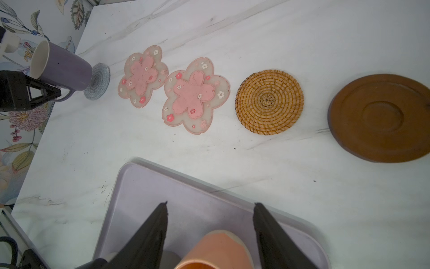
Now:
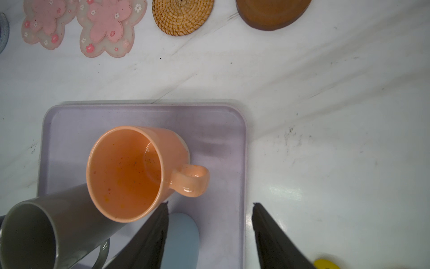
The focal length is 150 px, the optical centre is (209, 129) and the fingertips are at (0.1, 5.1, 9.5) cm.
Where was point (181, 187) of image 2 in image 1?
out of view
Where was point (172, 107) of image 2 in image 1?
[240, 205]
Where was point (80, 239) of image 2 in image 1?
out of view
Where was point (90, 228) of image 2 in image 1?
out of view
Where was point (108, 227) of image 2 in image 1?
out of view
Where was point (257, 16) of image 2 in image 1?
[357, 145]
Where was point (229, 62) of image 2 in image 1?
[312, 179]
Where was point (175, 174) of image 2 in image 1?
out of view
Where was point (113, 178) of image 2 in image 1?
out of view
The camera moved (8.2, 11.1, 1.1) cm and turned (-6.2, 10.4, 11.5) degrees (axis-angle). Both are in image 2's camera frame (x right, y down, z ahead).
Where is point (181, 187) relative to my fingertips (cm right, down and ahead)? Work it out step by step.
Match in image 1: out of view, so can't triangulate
Depth by eye ≈ 14.4 cm
Right of the camera ≈ -2.8 cm
Down from the camera ≈ 5.2 cm
Offset = (right, down, depth) − fingertips = (-2.8, 5.2, 14.4) − (0.1, 5.1, 9.5) = (-2.9, 0.1, 4.9) cm
Would the fingertips close on that exact spot? no
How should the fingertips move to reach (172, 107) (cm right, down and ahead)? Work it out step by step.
Match in image 1: (240, 205)
Lens distortion: small, but non-square pixels can throw off triangulation
Depth by eye ≈ 23.9 cm
Right of the camera ≈ -5.9 cm
Down from the camera ≈ -3.3 cm
Offset = (right, down, depth) − fingertips = (-5.9, -3.3, 23.9) − (0.1, 5.1, 9.5) = (-6.0, -8.4, 14.4) cm
Would the fingertips close on that exact spot? no
